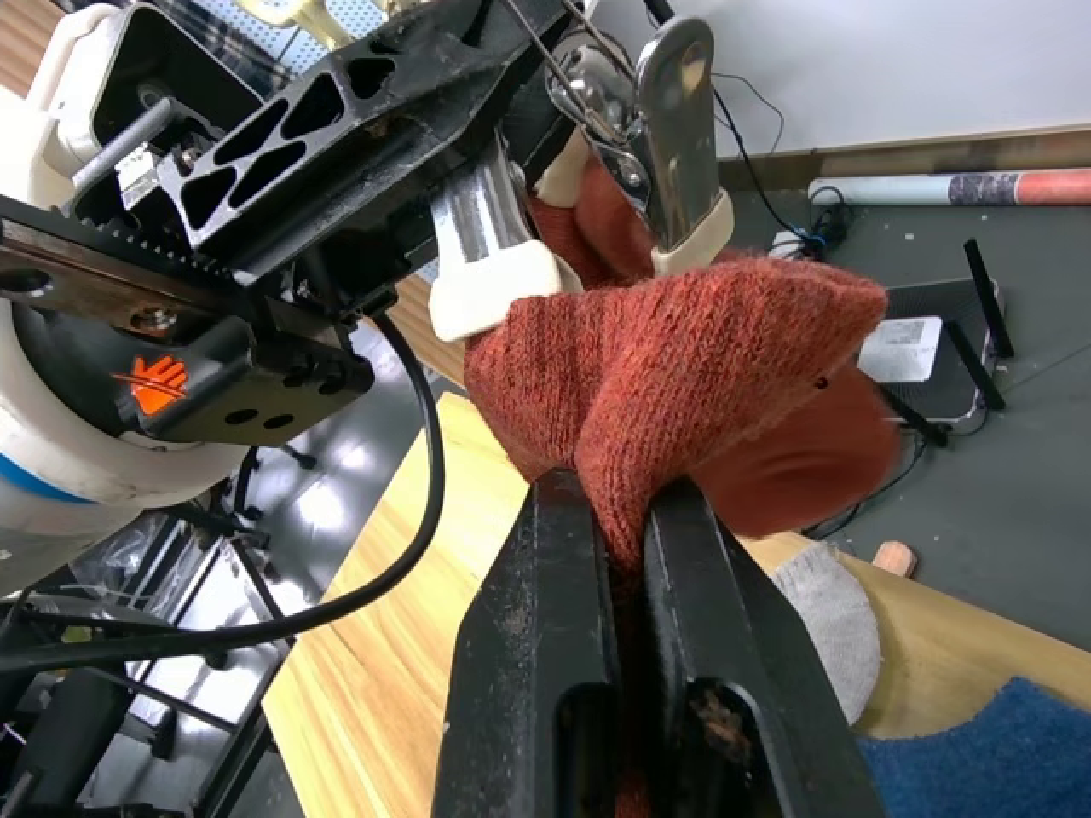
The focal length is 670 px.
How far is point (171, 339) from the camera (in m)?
0.11
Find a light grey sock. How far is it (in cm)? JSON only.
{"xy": [831, 604], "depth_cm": 24.3}
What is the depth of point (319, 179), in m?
0.10
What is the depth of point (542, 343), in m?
0.09
